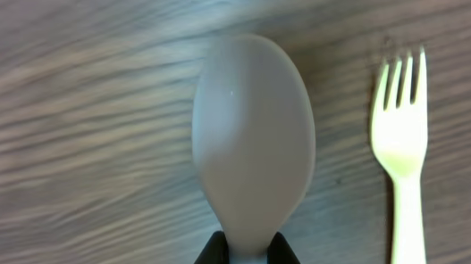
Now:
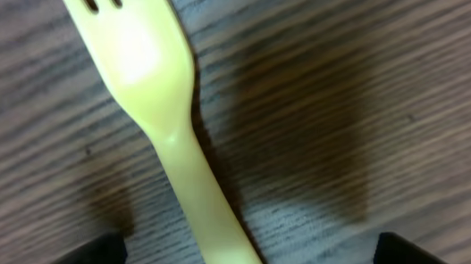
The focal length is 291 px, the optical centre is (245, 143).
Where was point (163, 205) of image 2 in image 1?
[369, 217]
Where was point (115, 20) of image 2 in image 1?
[394, 116]
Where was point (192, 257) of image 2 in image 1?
[374, 251]
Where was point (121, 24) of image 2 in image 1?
[397, 118]
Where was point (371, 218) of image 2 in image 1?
out of view
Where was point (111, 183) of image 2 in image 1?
[344, 200]
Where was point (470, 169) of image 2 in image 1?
out of view
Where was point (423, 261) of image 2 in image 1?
on the gripper
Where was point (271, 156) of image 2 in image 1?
[445, 196]
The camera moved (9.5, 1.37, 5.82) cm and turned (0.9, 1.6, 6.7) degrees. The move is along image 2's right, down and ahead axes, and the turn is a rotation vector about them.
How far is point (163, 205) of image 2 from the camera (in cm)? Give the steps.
Match in image 1: (369, 217)
Lens distortion: small
Corrected for the turn = (369, 217) rotated by (-0.9, -1.6, -6.7) degrees = (368, 207)
Parallax in x = 368 - 163 = 205 px
Pixels from centre = 368 - 245 = 123 px
Depth = (focal length · move right - pixels from centre · move ahead) / parallax = (291 · 9.5 - 123 · 5.82) / 205 = (2764.5 - 715.86) / 205 = 2048.64 / 205 = 10.0 cm
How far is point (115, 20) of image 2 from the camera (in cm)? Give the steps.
Match in image 1: (394, 116)
Lens distortion: small
Corrected for the turn = (394, 116) rotated by (-0.9, -1.6, -6.7) degrees = (380, 104)
Parallax in x = 380 - 115 = 265 px
Pixels from centre = 380 - 245 = 135 px
Depth = (focal length · move right - pixels from centre · move ahead) / parallax = (291 · 9.5 - 135 · 5.82) / 265 = (2764.5 - 785.7) / 265 = 1978.8 / 265 = 7.5 cm
